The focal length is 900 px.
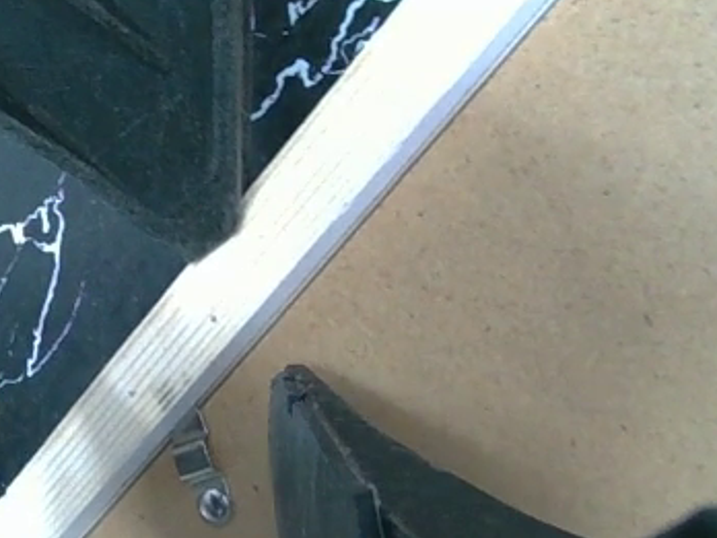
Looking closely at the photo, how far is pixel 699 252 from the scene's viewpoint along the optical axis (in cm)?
13.4

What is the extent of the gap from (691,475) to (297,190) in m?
0.071

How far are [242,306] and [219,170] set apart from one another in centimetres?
2.9

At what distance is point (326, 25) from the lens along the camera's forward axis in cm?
16.7

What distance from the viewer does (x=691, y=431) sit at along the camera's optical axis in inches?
5.25

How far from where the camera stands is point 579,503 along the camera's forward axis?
0.138 meters

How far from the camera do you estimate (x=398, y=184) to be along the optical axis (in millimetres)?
150

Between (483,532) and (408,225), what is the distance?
0.075 metres

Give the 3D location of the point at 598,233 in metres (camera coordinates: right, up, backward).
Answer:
(0.033, 0.005, -0.138)

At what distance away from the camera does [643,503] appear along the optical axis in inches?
5.31

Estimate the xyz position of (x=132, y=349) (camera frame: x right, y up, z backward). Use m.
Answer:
(-0.042, -0.015, -0.162)

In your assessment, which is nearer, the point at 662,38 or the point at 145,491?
the point at 662,38

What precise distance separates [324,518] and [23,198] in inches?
4.98

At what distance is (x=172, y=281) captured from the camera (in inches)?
6.97

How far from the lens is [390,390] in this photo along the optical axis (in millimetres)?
149

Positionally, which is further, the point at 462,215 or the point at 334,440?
the point at 462,215

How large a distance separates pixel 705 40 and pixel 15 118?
0.317 ft

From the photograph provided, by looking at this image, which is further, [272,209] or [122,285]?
[122,285]

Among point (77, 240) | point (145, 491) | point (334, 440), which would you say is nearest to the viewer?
point (334, 440)

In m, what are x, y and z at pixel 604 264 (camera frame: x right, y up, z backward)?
(0.034, 0.001, -0.138)

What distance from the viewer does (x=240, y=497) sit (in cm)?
15.8

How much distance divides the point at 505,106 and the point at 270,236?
0.042m

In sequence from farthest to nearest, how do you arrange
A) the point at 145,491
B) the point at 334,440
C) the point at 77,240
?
the point at 77,240 > the point at 145,491 > the point at 334,440
